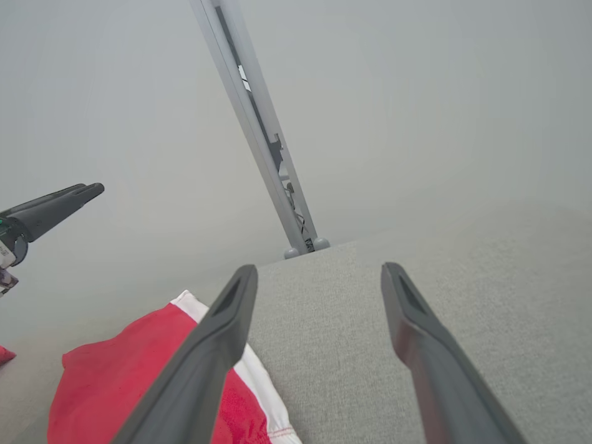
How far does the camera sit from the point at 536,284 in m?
0.24

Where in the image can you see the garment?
(123, 385)

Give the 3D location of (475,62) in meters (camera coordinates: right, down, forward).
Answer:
(0.331, -0.295, 0.563)

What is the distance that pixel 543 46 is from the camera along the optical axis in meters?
0.54

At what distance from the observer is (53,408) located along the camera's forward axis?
0.26 metres

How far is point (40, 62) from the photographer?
1.981ft

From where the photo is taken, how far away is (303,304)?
321mm

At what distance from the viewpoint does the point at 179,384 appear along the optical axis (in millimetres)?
63

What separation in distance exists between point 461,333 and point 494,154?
0.54 metres

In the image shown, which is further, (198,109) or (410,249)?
(198,109)

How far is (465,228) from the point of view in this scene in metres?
0.35

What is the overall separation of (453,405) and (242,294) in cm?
6.0

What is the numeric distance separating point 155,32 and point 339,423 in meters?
0.67

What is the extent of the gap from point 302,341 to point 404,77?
1.747ft

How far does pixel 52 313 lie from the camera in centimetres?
81.1

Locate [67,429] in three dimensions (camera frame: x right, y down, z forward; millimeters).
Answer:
(-186, 168, 240)

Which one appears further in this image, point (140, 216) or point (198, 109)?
point (140, 216)

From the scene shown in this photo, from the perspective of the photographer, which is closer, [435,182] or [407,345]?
[407,345]
